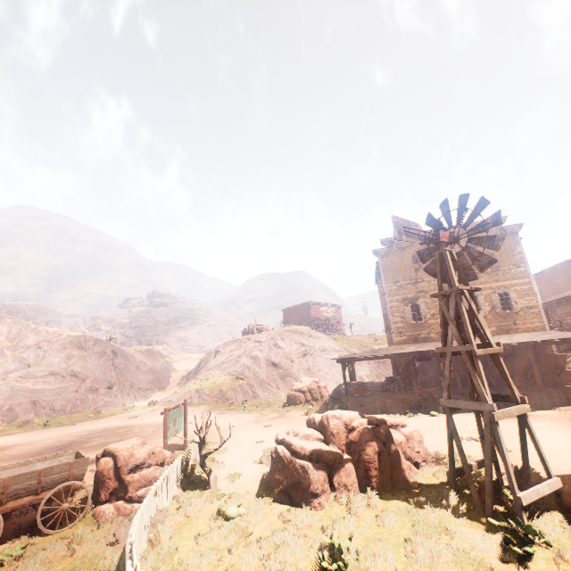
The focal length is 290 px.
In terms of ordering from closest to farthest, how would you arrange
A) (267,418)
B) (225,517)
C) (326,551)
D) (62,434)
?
1. (326,551)
2. (225,517)
3. (267,418)
4. (62,434)

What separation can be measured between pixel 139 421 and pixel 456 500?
24347mm

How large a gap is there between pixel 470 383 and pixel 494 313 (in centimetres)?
1574

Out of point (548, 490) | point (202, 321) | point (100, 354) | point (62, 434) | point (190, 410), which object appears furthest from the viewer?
point (202, 321)

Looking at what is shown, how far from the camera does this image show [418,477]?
874cm

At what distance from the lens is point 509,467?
6.30 m

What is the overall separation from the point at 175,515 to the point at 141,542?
6.03ft

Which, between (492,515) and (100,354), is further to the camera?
(100,354)

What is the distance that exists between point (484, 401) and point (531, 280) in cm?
1888

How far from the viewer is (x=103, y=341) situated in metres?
41.7

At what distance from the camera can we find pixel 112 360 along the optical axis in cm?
3831

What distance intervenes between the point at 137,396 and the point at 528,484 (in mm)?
38318

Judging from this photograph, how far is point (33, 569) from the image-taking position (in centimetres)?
605

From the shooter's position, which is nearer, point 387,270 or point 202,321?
point 387,270

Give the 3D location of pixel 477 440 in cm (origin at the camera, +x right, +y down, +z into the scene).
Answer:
(781, 629, 1160)

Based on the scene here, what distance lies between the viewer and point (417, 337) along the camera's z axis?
21.7m

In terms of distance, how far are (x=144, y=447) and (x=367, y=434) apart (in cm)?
701

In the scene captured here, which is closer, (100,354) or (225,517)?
(225,517)

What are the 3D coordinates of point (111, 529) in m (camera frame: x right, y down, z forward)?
(-4.23, 5.91, 6.92)

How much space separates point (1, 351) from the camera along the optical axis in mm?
32781

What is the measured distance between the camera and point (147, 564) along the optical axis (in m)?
5.87

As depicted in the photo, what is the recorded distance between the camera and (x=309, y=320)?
55438 mm

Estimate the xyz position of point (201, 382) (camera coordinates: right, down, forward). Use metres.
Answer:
(-9.79, 11.24, 33.16)
